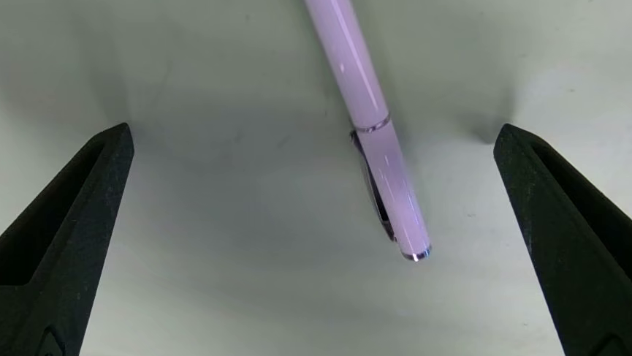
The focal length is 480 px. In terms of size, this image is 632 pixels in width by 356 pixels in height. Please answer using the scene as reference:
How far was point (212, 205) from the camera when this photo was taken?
0.14m

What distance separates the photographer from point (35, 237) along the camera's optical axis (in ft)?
0.26

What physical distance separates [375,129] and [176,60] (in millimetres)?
54

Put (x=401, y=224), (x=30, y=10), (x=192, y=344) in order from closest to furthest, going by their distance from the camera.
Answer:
(x=30, y=10) → (x=401, y=224) → (x=192, y=344)

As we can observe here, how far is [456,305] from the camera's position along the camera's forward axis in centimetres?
16.8

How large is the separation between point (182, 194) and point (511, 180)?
0.09 m

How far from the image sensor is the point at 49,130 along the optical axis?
12.1cm

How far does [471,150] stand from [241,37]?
0.07 meters

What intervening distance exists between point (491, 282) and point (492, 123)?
59 mm

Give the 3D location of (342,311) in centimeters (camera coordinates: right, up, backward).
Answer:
(0.8, -4.6, -16.6)

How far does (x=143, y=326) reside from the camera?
16.3 centimetres

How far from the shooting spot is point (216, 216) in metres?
0.14

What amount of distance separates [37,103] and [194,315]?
8.6 centimetres

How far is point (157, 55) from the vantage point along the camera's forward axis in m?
0.11

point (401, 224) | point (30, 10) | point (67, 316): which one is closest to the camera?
point (67, 316)

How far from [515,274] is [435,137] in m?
0.06

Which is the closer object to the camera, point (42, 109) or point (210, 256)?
point (42, 109)

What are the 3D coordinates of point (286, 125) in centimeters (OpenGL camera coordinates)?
(-0.8, 1.4, -12.6)

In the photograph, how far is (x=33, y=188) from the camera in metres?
0.13

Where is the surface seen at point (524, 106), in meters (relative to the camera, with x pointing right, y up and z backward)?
(0.054, 0.019, -0.128)

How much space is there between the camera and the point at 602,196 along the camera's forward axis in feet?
0.31

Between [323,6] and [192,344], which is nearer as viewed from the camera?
[323,6]

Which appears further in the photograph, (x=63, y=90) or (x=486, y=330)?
(x=486, y=330)
